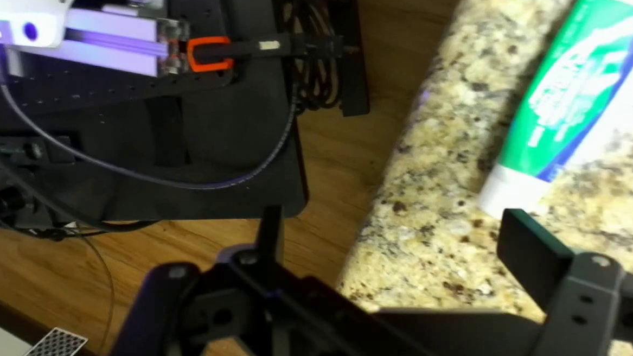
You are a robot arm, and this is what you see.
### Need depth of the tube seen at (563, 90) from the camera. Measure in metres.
0.175 metres

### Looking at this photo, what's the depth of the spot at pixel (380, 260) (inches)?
9.9 inches

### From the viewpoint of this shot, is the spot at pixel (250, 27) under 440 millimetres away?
Yes

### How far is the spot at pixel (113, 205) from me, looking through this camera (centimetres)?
47.1 centimetres

